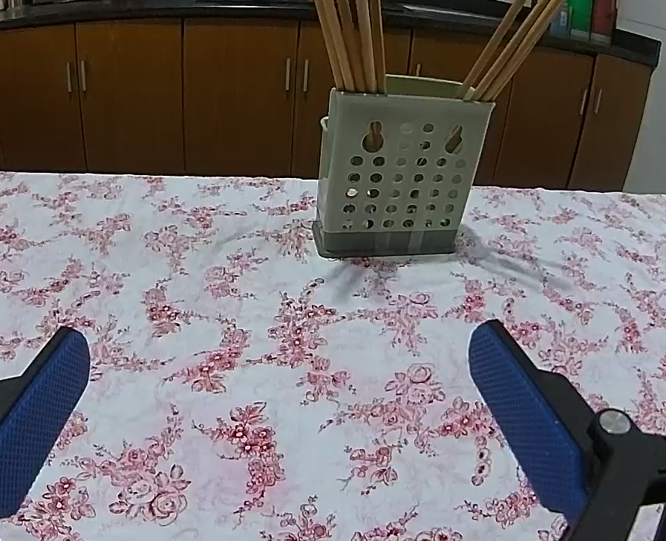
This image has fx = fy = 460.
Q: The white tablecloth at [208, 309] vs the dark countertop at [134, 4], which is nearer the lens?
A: the white tablecloth
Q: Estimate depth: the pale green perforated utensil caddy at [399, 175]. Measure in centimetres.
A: 36.2 cm
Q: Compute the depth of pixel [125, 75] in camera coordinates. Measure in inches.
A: 51.3 in
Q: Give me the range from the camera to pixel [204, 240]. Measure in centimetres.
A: 39.0 cm
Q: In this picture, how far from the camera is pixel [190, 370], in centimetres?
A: 27.2 cm
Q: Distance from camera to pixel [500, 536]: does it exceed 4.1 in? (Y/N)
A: Y
